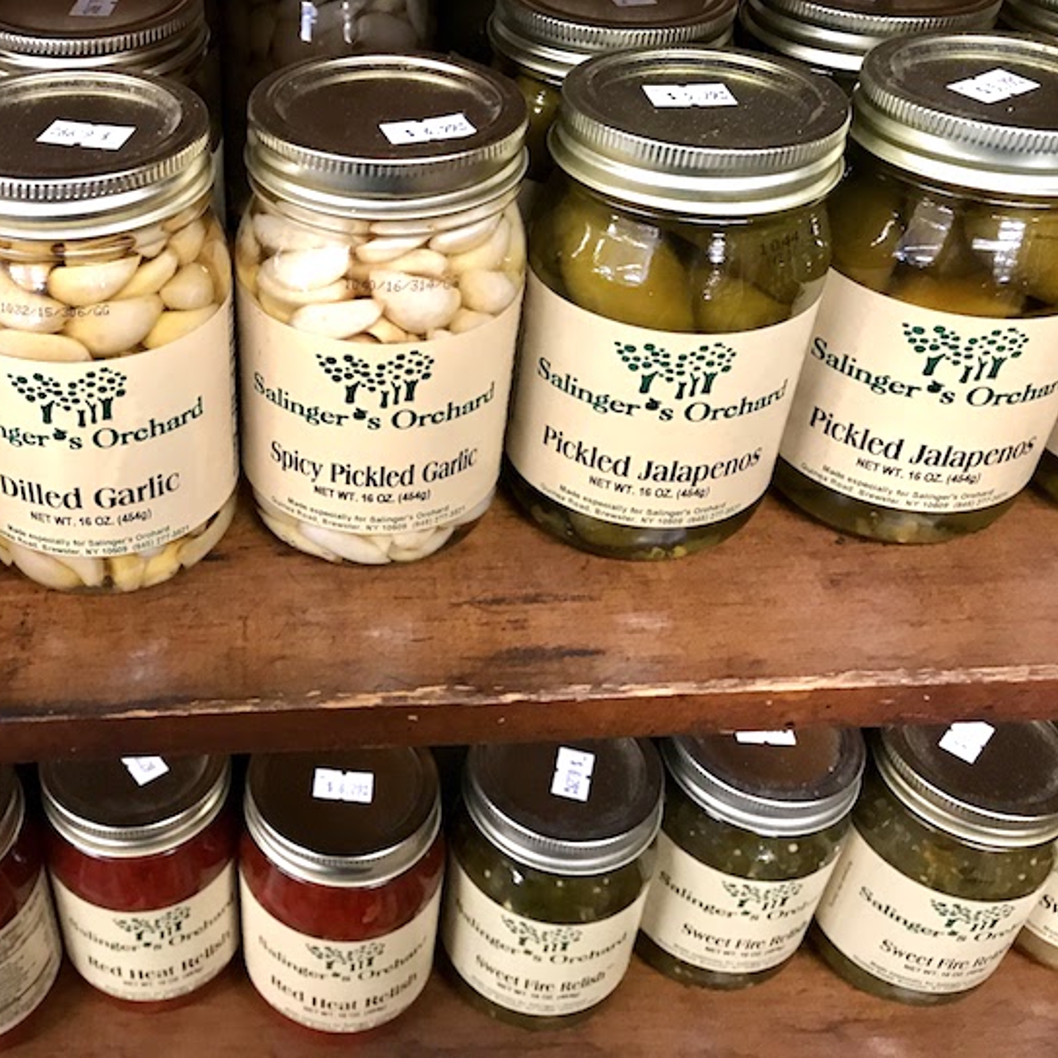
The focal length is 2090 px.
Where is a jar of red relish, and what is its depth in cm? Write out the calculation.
Location: (341, 883)
Endpoints: (335, 1031), (347, 751)
Size in pixels = sqrt((347 - 335)**2 + (1031 - 751)**2) = 280 px
Actual size ~ 9.7 cm
Distance from the camera = focal length * actual size / size in pixels = 2090 * 9.7 / 280 = 72.4 cm
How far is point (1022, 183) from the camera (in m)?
0.530
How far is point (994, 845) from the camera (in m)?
0.699
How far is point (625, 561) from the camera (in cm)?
61.1
